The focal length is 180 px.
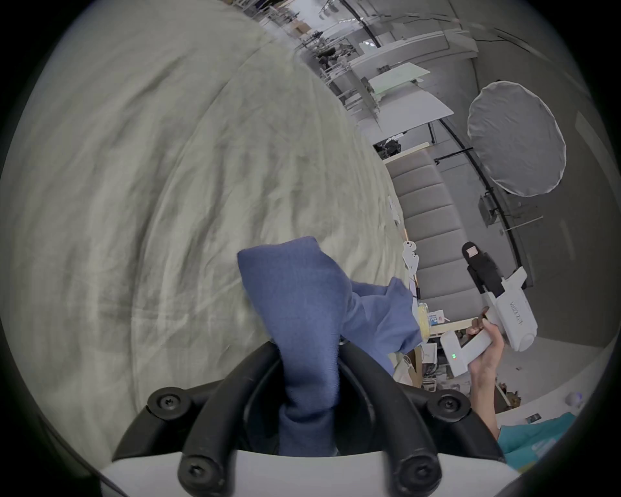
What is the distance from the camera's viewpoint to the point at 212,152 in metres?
0.124

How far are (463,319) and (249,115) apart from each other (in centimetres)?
110.0

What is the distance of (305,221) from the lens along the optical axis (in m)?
0.208

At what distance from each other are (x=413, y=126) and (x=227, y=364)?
10.277 ft

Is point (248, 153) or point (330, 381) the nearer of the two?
point (330, 381)

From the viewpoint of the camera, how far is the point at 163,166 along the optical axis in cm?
8.9

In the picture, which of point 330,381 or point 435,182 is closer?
point 330,381

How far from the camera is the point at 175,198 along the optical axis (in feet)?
0.313

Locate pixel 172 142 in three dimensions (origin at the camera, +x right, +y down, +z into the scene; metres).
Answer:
(-0.101, -0.079, 0.095)

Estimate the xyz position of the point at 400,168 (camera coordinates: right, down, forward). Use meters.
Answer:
(0.621, -0.556, 1.098)

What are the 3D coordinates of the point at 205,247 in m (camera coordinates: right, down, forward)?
(-0.069, -0.001, 0.107)

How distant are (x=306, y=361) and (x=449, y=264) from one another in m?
1.021

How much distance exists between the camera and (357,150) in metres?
0.585

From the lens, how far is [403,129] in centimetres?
216.0

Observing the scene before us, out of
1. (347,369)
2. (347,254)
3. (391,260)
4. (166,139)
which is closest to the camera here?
(347,369)

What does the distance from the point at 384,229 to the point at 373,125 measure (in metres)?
3.062

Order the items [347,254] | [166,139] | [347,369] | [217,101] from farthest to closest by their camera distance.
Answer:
[347,254], [217,101], [166,139], [347,369]

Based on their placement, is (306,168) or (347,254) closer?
(306,168)

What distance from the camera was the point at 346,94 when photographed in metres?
3.507

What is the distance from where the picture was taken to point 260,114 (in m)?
0.188

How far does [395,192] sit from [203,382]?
1.268m

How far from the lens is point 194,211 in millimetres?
105

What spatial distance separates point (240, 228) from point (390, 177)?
1.267 meters
